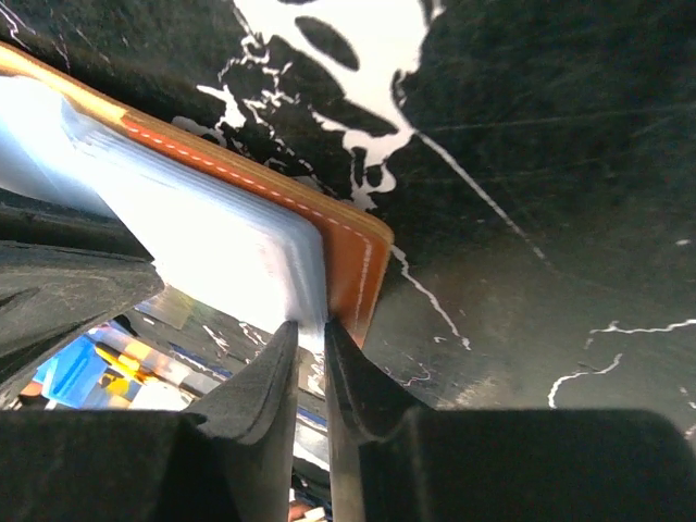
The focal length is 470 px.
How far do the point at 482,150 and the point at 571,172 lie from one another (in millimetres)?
12

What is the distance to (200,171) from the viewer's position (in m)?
0.095

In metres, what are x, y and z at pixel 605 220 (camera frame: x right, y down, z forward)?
(0.036, -0.006, 0.069)

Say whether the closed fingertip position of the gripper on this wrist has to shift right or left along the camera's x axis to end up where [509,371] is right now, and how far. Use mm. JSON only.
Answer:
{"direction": "right", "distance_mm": 54}

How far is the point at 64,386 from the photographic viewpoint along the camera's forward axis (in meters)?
0.739

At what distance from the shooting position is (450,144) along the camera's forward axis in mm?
69

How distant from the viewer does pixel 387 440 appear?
41 mm

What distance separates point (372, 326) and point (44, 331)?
0.330 ft

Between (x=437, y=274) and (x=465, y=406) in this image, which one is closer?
(x=437, y=274)

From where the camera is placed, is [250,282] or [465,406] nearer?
[250,282]

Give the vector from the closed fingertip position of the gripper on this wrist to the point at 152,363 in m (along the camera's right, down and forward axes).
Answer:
(-0.266, 0.126, 0.502)

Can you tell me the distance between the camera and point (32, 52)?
9.7cm

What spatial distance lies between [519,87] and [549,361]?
0.246ft

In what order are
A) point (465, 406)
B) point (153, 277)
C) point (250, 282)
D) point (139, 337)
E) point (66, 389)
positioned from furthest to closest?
point (66, 389) → point (139, 337) → point (465, 406) → point (153, 277) → point (250, 282)

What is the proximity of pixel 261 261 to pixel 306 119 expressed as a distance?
0.136 feet

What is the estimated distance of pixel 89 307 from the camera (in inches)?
5.51

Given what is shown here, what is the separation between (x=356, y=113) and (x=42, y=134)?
0.270ft

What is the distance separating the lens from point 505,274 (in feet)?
0.297

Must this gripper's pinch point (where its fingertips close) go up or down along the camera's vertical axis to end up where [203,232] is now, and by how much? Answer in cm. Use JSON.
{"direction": "up", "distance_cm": 2.7}

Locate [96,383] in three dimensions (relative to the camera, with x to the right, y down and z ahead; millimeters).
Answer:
(-443, 215, 796)

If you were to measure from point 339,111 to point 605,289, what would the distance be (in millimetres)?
53

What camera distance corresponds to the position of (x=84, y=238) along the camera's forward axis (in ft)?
0.453

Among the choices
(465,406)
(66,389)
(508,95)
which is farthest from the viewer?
(66,389)

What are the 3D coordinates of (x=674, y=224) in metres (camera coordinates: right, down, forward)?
(0.043, -0.005, 0.064)

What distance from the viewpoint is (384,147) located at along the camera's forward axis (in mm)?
76

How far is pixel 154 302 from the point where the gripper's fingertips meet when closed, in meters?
0.160
